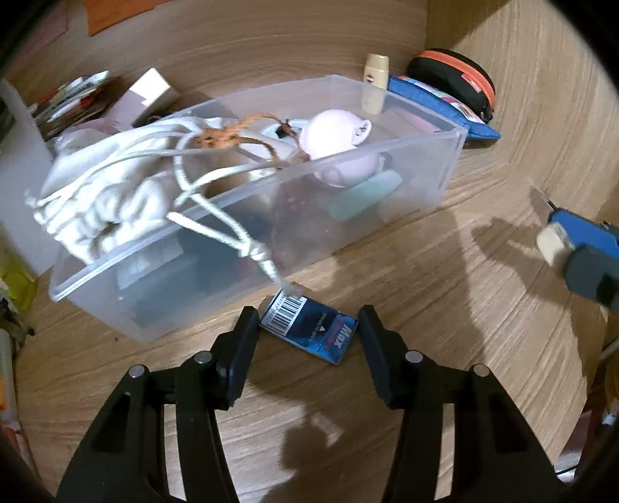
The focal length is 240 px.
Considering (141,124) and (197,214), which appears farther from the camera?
(141,124)

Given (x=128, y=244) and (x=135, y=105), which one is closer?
(x=128, y=244)

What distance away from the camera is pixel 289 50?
0.783 ft

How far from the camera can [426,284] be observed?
143mm

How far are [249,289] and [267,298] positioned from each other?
12 mm

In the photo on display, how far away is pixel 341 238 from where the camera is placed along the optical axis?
149 millimetres

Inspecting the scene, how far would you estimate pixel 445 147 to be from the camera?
12.9 cm

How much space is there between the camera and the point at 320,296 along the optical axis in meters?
0.140

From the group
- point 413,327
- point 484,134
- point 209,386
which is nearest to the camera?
point 209,386

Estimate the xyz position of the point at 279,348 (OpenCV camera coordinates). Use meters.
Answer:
(-0.016, 0.053, 0.120)

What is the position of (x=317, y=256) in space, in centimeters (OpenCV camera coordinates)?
(0.5, 0.4, 15.0)

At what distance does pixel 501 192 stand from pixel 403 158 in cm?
20.5

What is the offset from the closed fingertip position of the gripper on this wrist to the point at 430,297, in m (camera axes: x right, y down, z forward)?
(0.077, -0.005, 0.006)

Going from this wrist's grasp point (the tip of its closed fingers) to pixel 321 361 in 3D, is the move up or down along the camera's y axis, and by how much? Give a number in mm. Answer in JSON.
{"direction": "down", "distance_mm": 24}

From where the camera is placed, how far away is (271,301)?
130mm

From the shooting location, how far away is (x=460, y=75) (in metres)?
0.217

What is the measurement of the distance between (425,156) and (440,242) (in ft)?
0.232

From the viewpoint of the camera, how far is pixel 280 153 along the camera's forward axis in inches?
5.32

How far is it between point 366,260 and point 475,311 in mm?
86

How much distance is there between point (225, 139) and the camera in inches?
3.11

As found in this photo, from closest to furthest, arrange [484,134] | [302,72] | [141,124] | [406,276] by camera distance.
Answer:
[406,276] → [141,124] → [484,134] → [302,72]

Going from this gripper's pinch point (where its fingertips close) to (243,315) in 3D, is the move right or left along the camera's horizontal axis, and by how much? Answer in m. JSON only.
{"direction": "left", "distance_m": 0.031}

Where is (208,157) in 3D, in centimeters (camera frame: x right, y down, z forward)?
(-3.8, -3.5, 7.9)

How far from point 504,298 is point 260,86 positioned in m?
0.363

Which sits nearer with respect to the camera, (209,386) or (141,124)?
(209,386)

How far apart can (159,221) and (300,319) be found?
0.086 m

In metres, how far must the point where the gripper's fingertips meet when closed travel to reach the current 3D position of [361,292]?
0.035
